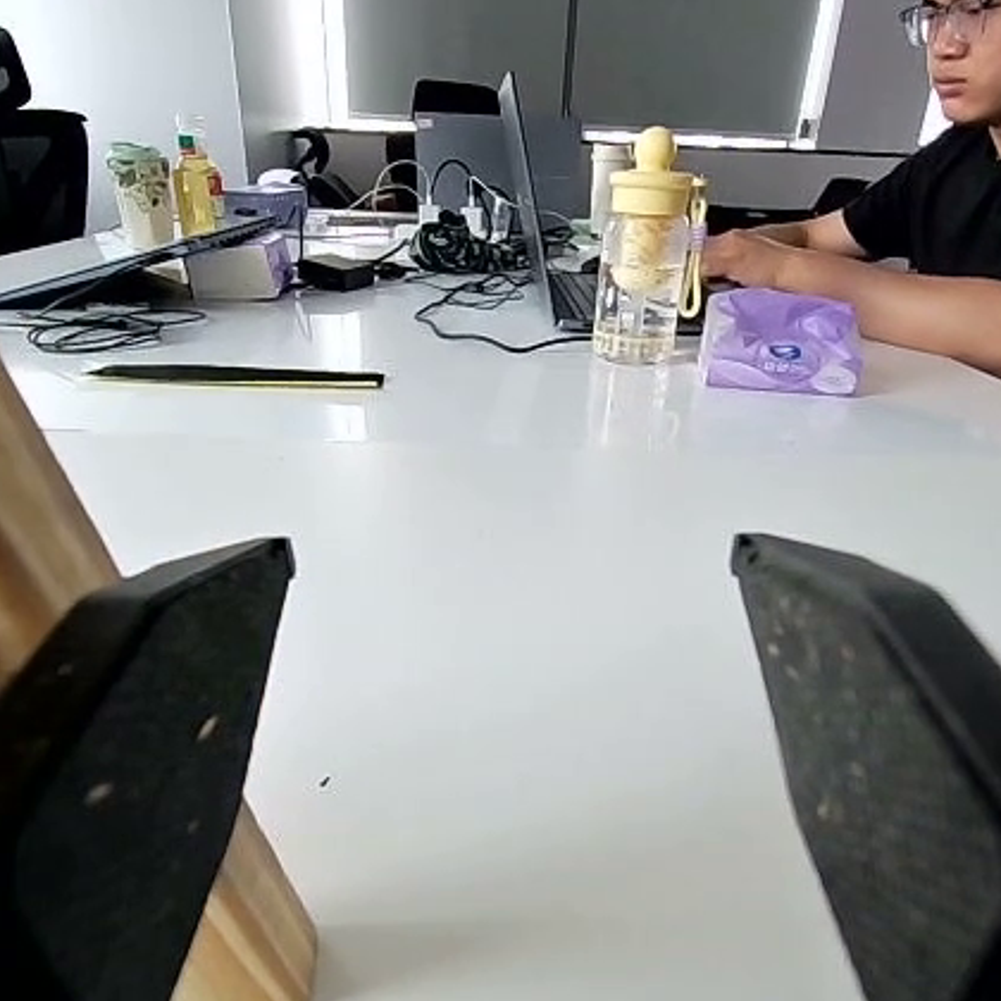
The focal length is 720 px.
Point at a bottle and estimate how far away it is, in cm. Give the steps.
Position in the image: (649, 234)
Endpoints: (603, 240), (688, 250)
Size in the image = √((688 − 603)² + (250 − 240)²) = 86 px
Actual size ≈ 7.3 cm
Distance = focal length × actual size ÷ size in the image = 720 × 7.3 ÷ 86 = 61.1 cm
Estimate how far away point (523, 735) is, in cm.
22.9
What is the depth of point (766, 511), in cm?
38.1
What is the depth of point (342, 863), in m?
0.19
